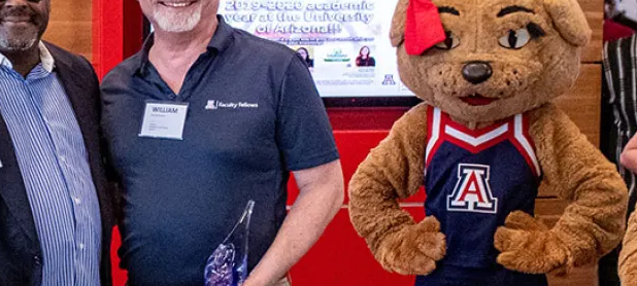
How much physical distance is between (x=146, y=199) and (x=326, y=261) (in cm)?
146

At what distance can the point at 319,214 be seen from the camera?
2.97 meters

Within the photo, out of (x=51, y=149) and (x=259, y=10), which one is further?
(x=259, y=10)

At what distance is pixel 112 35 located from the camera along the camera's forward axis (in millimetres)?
4009

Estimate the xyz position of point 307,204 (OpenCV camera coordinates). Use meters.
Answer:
(-0.03, 0.15, 2.96)

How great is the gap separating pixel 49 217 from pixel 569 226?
4.34ft

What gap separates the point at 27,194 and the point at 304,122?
70 centimetres

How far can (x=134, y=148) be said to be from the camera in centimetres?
290

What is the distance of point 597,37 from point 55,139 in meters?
2.55

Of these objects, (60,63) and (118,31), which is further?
(118,31)

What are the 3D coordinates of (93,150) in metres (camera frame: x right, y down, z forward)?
(-0.54, 0.02, 2.84)

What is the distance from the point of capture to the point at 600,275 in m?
4.68

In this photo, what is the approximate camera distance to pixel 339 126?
169 inches

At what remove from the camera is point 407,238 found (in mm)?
3114

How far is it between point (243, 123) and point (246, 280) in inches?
15.0

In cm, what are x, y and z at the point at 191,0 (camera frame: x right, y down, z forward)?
(-32, -36, 296)

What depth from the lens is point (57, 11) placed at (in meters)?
4.37

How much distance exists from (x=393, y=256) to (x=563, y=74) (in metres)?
0.67

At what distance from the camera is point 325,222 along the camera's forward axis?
118 inches

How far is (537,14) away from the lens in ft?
10.2
